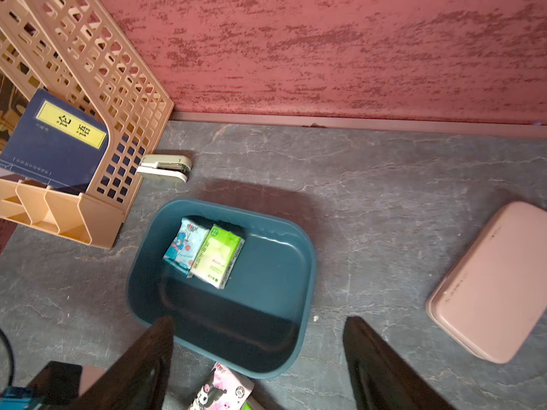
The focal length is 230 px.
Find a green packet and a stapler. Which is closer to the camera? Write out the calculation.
Green packet: at (221, 246), depth ≈ 33.4 cm
Stapler: at (171, 167), depth ≈ 42.9 cm
Comparison: 33.4 < 42.9
Closer: green packet
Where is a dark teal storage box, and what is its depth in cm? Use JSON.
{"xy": [242, 323], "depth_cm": 31.7}
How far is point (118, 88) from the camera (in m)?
0.390
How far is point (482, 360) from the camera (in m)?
0.245
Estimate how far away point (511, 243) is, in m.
0.250
